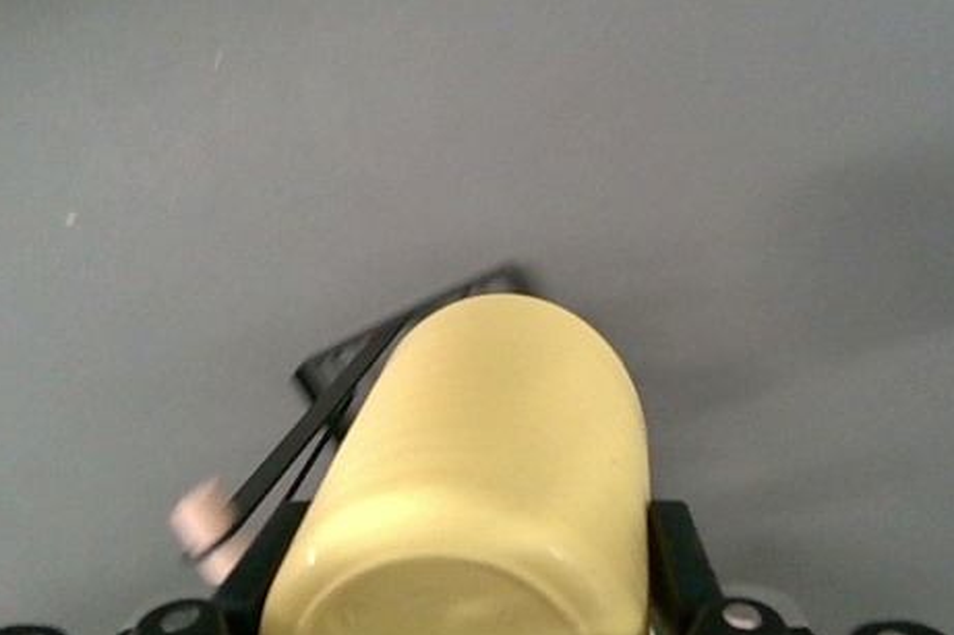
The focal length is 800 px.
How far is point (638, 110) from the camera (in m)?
0.347
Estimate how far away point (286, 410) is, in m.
0.430
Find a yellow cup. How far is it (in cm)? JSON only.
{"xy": [472, 530], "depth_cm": 11.0}
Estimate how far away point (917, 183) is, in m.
0.336
